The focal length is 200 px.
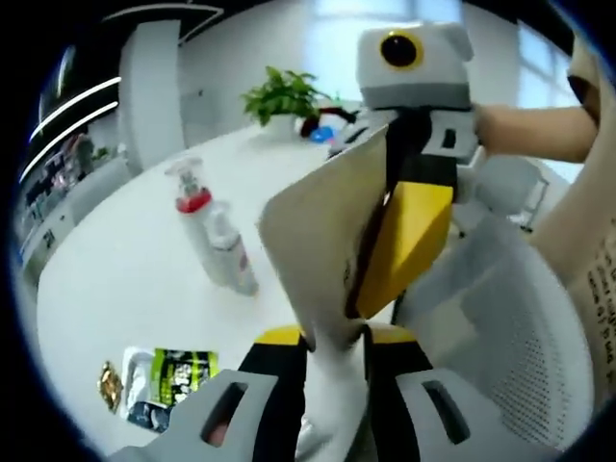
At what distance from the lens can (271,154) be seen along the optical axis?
0.699 meters

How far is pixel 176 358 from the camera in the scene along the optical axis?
0.156m

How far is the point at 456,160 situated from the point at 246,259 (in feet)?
0.721

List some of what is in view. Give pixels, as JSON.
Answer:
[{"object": "tube", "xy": [317, 260]}, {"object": "white table", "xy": [106, 279]}]

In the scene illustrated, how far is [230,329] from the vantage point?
20.3cm

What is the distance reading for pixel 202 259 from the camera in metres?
0.218

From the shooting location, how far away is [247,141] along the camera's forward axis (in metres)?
0.890

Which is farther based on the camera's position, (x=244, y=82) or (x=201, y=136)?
(x=201, y=136)

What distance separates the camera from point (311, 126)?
86.8cm

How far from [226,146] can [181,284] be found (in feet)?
2.771

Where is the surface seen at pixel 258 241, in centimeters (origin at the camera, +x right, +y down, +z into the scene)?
(-11.5, 0.7, 32.7)

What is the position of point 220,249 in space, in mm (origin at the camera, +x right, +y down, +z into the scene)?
(-110, 13, 190)

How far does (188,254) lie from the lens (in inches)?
11.48

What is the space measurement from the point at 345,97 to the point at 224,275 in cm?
217.8

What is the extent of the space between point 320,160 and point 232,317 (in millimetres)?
557

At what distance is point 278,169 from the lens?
0.570 m

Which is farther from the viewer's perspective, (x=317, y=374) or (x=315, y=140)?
(x=315, y=140)

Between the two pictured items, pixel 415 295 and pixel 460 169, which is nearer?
pixel 460 169
